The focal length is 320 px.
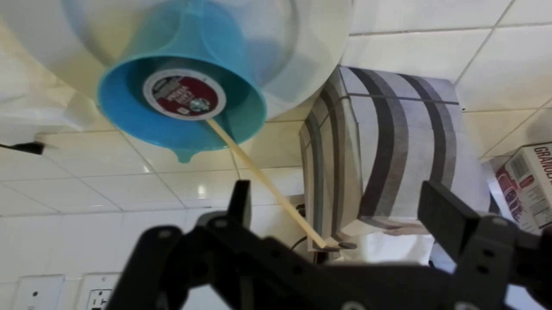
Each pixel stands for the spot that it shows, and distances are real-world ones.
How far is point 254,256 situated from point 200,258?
0.105ft

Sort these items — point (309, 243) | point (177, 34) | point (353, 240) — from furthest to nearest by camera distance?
point (309, 243) > point (353, 240) > point (177, 34)

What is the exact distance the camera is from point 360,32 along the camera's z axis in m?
0.23

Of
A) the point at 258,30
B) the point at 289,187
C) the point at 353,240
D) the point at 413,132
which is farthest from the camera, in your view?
the point at 289,187

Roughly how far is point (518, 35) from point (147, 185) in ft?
1.50

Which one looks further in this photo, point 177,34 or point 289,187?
point 289,187

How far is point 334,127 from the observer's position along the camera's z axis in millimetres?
256

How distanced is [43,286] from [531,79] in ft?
2.28

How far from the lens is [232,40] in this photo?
183 mm

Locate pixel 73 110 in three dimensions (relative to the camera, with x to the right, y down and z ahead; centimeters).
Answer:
(-16.6, -3.7, 25.8)

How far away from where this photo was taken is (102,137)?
34.5cm

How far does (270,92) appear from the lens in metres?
0.27

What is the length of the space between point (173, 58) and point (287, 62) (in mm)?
89

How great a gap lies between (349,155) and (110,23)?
0.19 m

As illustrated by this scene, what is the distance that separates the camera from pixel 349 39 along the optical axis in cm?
23.7

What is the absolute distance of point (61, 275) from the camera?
51.0cm

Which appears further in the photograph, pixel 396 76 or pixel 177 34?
pixel 396 76

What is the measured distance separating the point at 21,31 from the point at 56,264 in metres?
0.46

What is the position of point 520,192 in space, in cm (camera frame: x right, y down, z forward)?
(31.6, 4.8, 41.2)

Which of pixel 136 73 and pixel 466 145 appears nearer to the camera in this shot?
pixel 136 73

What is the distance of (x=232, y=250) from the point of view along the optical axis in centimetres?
9.7

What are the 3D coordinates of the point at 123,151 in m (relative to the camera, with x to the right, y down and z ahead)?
(-0.180, -0.005, 0.373)

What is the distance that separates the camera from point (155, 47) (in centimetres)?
15.4
